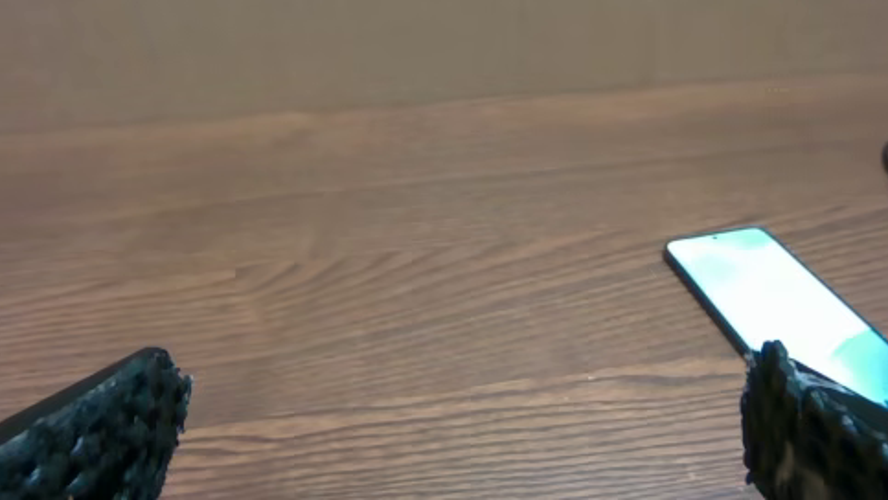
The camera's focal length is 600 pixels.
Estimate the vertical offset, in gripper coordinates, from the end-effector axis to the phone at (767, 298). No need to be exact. Go 15 cm down.
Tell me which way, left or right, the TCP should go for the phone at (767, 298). I'd say right.
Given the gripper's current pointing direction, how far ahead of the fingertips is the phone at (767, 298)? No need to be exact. The phone at (767, 298) is 21 cm ahead.
